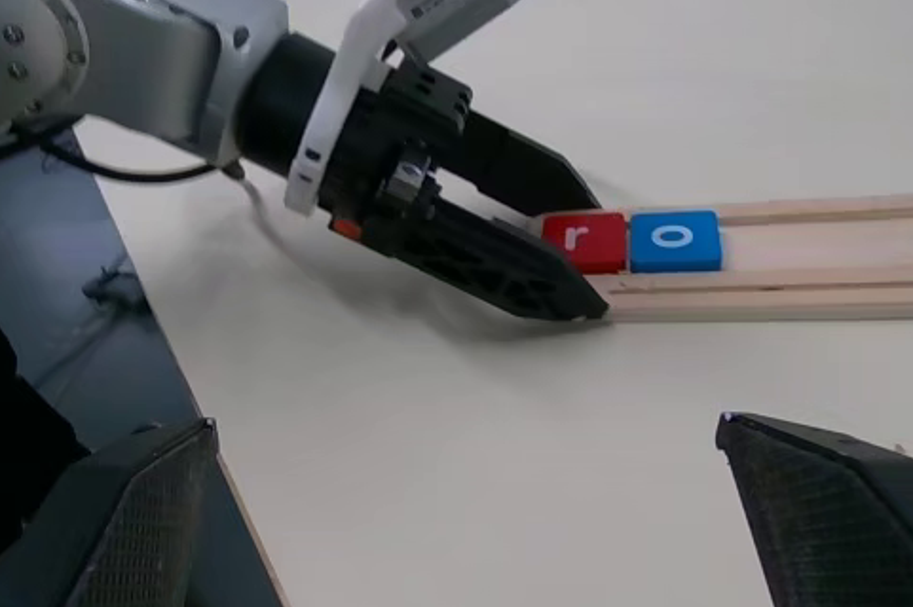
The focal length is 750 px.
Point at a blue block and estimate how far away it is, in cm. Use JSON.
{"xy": [680, 239], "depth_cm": 27.9}
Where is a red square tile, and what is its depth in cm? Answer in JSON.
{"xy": [591, 238], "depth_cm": 29.1}
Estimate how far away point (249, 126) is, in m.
0.27
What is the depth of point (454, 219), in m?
0.26
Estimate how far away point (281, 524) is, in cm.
23.6
